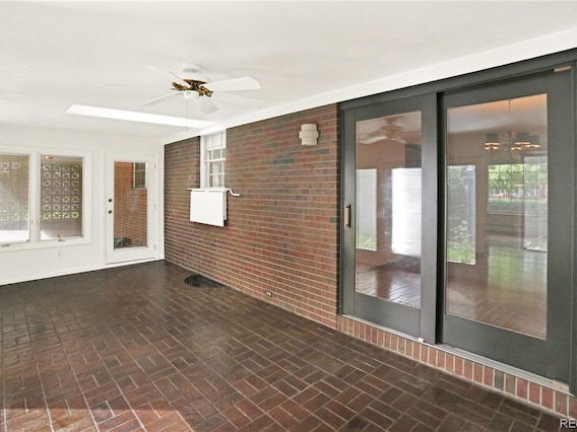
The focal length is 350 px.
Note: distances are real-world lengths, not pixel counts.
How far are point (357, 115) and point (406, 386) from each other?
2.43 m

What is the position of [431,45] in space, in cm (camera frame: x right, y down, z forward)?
(99, -119, 242)

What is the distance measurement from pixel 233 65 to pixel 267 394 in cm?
252

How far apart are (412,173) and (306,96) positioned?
1472mm

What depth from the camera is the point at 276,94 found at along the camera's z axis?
3723 mm

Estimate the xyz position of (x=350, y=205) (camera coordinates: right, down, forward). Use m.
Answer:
(0.63, -0.11, 3.52)

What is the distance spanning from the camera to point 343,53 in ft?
8.56

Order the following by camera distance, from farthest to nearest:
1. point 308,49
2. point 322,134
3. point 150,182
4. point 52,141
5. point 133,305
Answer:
point 150,182 → point 52,141 → point 133,305 → point 322,134 → point 308,49

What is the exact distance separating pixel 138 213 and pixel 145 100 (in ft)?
10.5

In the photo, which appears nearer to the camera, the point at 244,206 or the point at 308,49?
the point at 308,49

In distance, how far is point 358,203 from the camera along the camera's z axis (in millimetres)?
3501

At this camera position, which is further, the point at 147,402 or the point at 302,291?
the point at 302,291

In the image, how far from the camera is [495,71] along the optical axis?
2499mm

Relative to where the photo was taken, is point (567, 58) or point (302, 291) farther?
point (302, 291)

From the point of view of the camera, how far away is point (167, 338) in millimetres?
3458

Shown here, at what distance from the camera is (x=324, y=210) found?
3721mm

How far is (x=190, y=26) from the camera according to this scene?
2.21 meters

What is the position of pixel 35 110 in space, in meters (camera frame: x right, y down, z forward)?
(-3.14, -1.32, 4.49)

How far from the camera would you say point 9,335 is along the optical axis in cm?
355

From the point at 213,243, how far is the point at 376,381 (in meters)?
3.49

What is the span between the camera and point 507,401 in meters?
2.35

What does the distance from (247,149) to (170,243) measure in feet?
9.96

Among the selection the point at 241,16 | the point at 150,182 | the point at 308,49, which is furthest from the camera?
the point at 150,182
